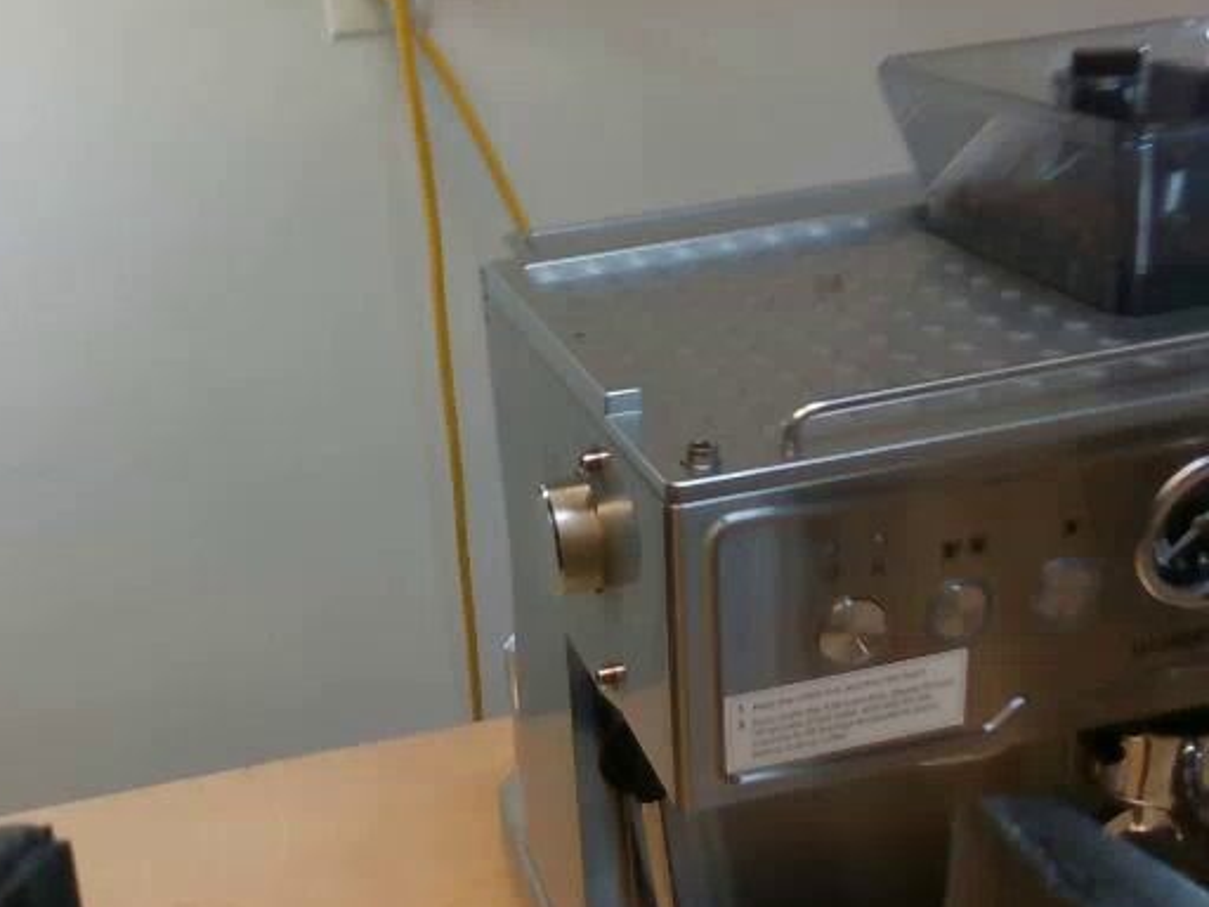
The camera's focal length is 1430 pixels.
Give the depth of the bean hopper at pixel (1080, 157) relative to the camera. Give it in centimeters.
Maybe 41.8 cm.
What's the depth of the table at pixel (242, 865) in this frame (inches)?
It's roughly 29.9 in from the lens.
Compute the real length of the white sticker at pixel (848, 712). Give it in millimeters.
About 69 mm, I think.
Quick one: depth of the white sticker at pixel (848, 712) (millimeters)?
The camera is 385 mm from the white sticker at pixel (848, 712).
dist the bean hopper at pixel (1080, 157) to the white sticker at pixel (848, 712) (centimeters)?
Roughly 17.8 cm.
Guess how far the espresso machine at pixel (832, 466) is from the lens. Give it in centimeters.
Around 35.0 cm.
